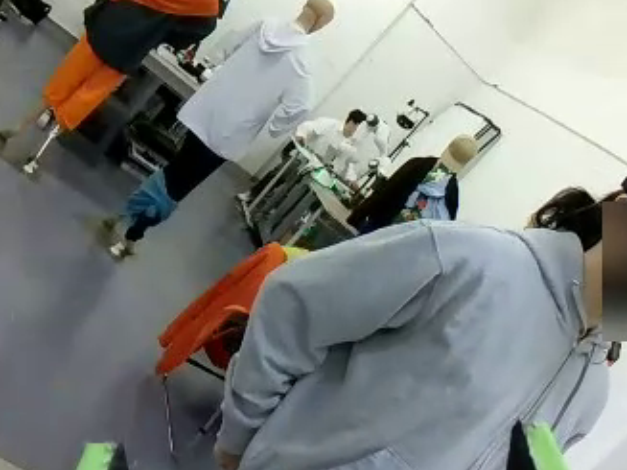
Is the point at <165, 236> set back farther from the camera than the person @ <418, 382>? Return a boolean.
true

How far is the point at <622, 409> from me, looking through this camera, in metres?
2.17 metres from the camera.

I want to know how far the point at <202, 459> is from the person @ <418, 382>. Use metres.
Roughly 1.88 metres in a straight line.

